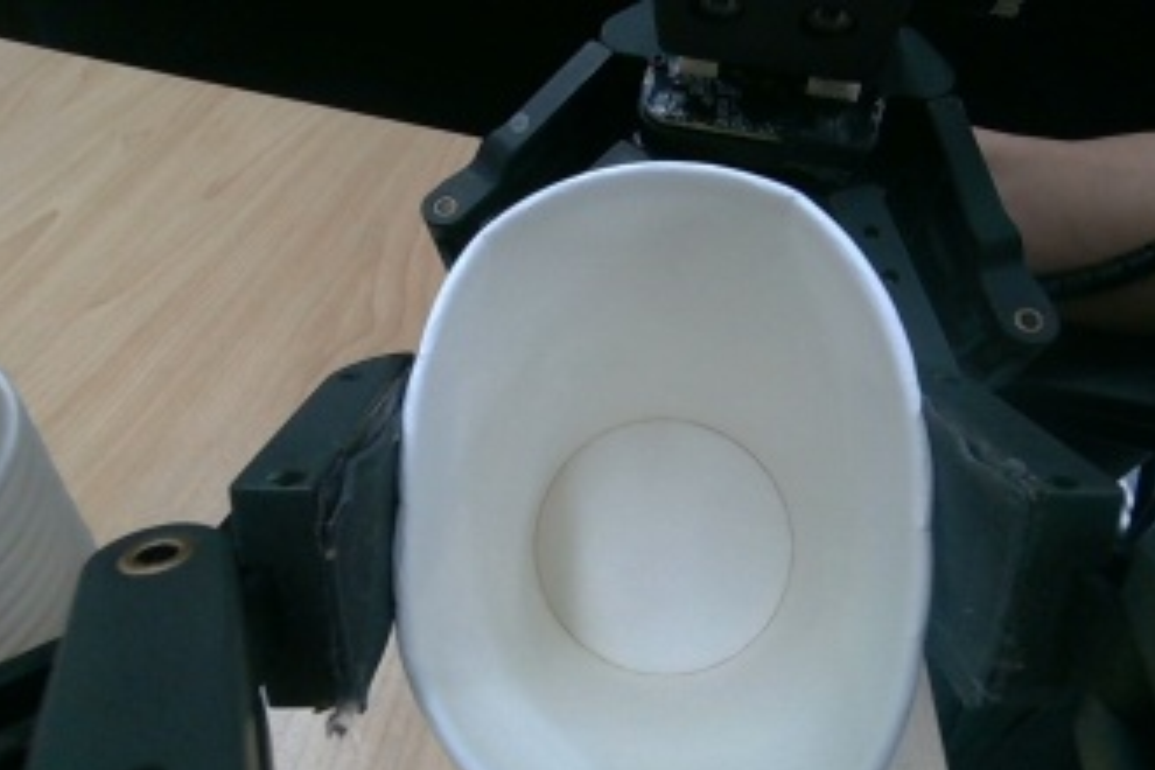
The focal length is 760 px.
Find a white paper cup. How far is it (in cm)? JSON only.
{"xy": [663, 516], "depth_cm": 11.5}
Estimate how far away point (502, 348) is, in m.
0.103
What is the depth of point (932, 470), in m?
0.089
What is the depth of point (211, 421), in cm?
27.6
